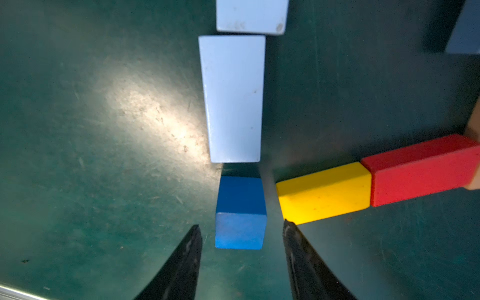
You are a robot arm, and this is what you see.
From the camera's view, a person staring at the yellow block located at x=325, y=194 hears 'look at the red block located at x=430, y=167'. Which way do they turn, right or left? right
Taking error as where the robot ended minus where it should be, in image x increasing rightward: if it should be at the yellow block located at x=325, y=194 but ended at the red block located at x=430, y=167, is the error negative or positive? positive
